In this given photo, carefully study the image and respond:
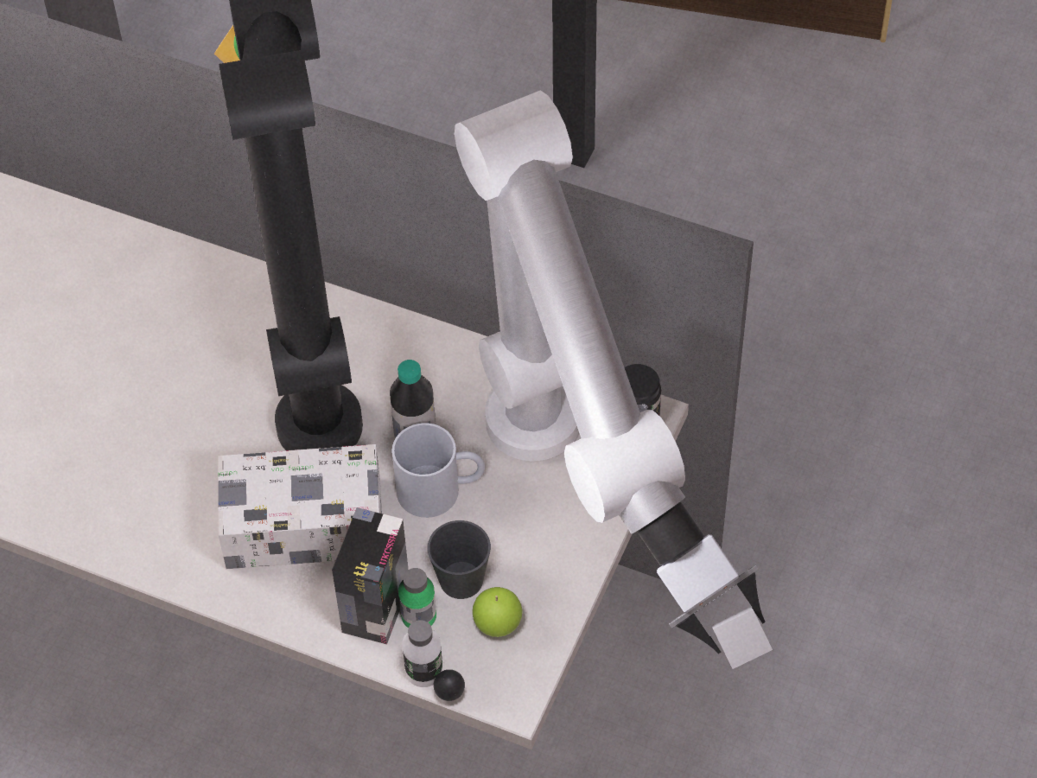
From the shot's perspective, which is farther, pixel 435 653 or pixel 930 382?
pixel 930 382

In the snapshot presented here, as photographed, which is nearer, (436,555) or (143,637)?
(436,555)

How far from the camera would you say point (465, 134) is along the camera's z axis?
9.059 feet

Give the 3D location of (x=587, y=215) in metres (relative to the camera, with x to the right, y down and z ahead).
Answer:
(0.097, -0.244, 3.315)

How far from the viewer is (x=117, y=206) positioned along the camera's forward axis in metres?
3.80

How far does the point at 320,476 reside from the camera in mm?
3066

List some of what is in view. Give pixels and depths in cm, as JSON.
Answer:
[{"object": "mug", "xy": [429, 469], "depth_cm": 316.7}, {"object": "bottle", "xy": [410, 398], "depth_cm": 307.6}]

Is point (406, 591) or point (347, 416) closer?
point (406, 591)

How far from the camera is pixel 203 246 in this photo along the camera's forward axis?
3.40m

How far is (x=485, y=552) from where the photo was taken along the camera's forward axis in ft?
9.94

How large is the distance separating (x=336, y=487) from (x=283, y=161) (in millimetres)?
493

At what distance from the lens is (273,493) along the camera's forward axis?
3.05 metres

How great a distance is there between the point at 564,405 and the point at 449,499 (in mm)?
208

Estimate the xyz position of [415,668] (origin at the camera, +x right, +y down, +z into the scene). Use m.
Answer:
(-0.129, 0.350, 2.945)

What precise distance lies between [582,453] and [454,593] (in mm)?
419

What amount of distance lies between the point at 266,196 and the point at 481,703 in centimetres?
69.4

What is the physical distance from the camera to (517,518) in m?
3.12

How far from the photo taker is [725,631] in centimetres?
271.2
